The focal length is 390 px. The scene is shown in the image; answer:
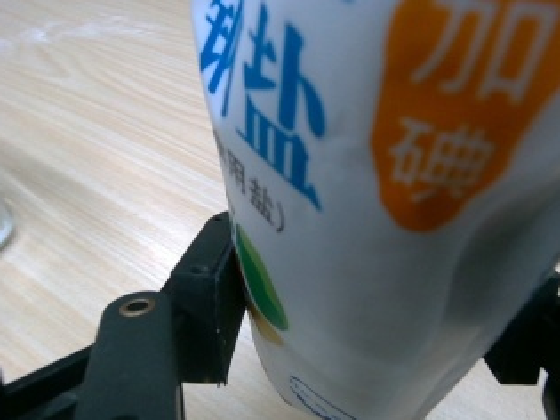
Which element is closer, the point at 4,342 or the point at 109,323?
the point at 109,323

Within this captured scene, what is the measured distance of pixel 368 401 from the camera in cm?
7.3

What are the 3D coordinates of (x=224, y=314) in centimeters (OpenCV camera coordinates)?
(-1.1, 2.0, 7.7)

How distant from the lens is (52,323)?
172mm

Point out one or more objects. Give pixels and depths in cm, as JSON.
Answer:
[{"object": "salt bag", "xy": [397, 177], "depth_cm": 4.0}]

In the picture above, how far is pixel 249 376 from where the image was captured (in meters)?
0.157

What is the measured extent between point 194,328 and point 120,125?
23.8 centimetres

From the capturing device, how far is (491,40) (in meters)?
0.032

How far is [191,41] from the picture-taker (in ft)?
1.259

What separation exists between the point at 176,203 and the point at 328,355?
0.569 feet

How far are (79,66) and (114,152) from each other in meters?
0.131

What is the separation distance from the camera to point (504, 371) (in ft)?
0.244

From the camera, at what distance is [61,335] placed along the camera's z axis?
0.551 ft

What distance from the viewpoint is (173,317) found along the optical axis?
0.227 ft

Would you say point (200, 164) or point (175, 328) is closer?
point (175, 328)

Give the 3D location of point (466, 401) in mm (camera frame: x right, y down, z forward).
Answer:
(76, 78, 151)

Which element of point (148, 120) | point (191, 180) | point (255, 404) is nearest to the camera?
point (255, 404)

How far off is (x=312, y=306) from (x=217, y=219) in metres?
0.043
